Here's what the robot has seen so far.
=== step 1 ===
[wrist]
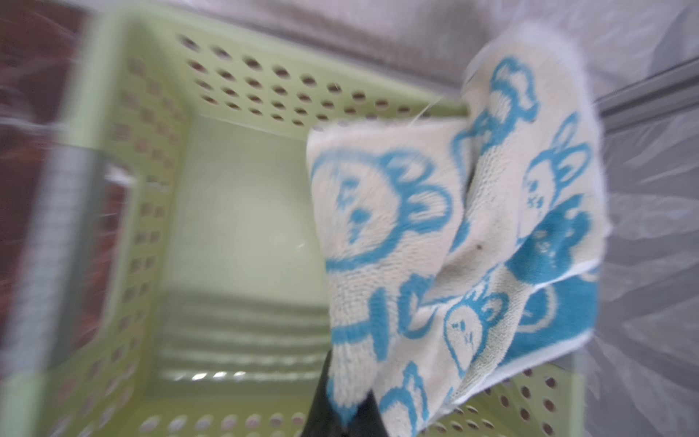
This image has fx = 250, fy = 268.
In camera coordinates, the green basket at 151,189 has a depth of 14.3 centimeters.
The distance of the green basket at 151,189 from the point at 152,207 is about 1.1 centimeters.
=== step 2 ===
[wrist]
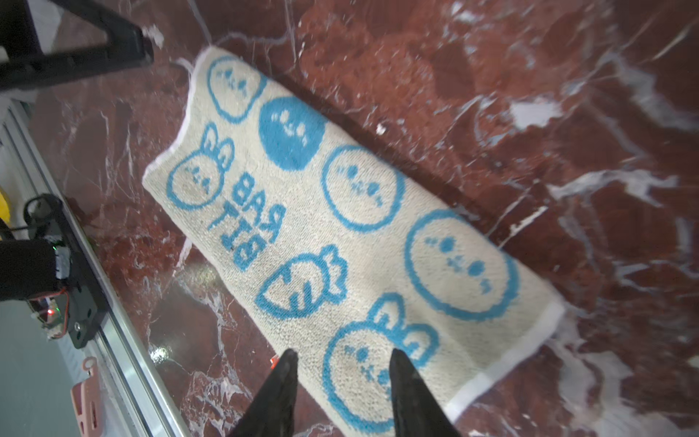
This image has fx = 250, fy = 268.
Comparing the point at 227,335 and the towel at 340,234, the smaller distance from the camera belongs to the towel at 340,234.
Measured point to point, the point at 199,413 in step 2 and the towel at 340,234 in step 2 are 20.5 centimeters apart.
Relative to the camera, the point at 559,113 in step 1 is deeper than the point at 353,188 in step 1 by 3.6 centimeters.
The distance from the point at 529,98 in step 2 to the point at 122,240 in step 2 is 37.3 centimeters.
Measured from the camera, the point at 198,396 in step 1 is 16.9 centimeters away.
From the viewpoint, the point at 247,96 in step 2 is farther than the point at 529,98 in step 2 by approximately 4.7 centimeters.
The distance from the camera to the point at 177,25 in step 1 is 11.1 centimeters.
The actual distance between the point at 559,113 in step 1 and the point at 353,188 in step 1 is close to 12.6 centimeters.
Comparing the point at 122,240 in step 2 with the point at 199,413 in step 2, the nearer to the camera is the point at 199,413 in step 2.
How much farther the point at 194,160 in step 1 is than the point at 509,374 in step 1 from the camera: 2.4 centimeters.
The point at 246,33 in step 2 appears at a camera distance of 20.3 centimeters.
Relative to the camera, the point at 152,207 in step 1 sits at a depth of 14.7 centimeters.
